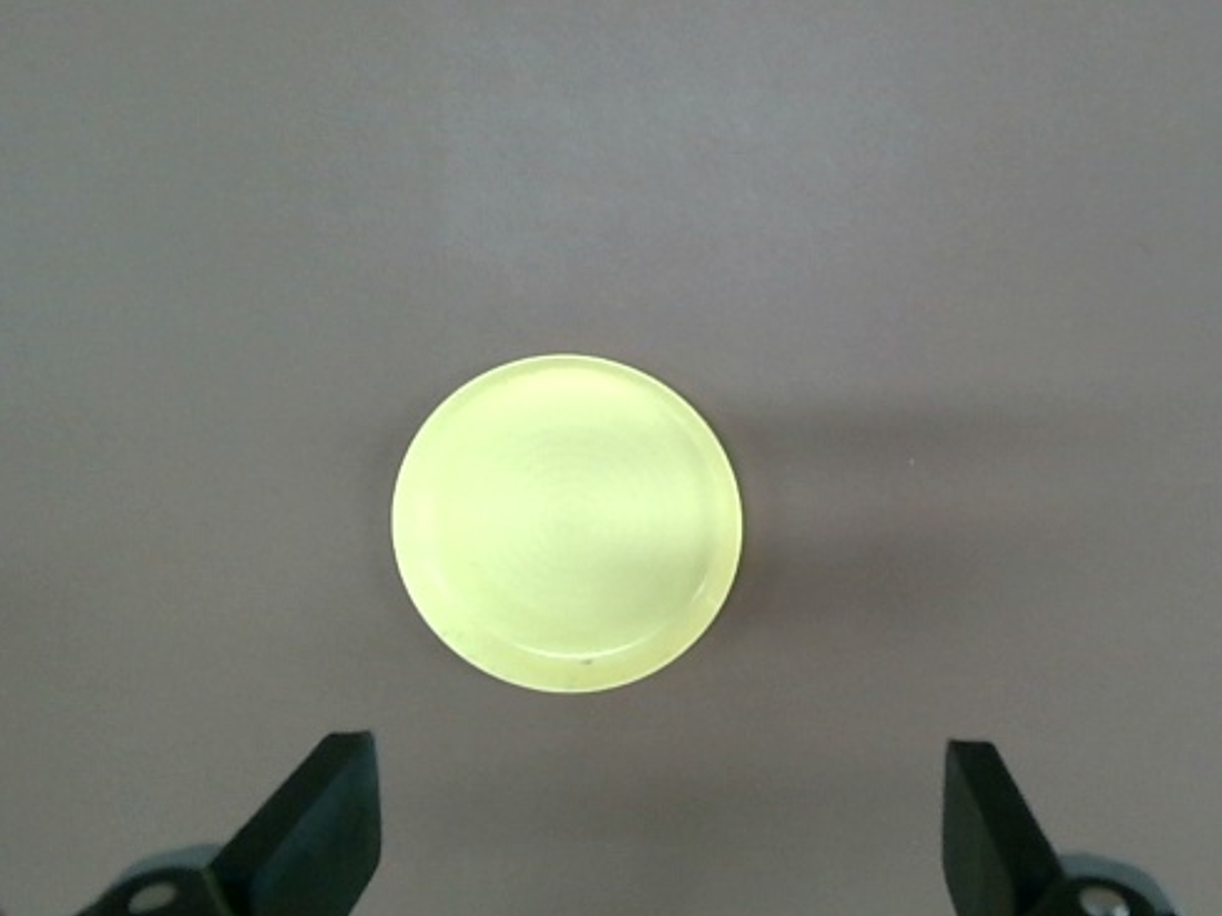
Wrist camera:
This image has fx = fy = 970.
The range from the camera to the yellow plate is 52.7 cm.
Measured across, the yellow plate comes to 18.6 cm.
